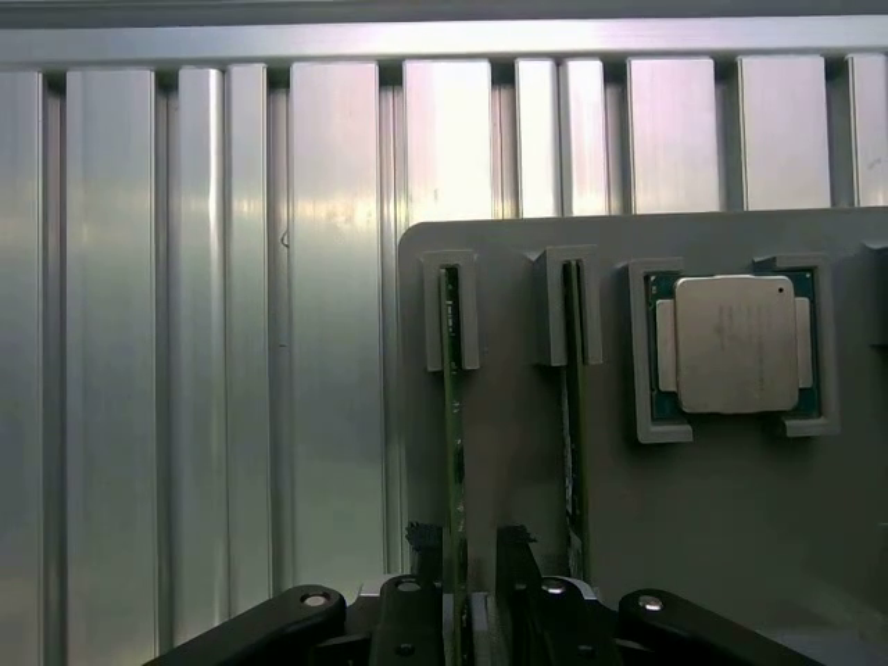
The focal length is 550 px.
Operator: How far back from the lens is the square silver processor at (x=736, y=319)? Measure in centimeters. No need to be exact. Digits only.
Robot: 17
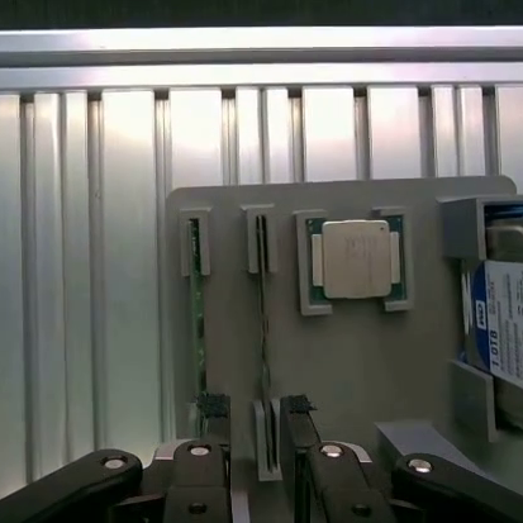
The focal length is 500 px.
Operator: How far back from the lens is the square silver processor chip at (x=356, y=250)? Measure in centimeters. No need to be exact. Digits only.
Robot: 28
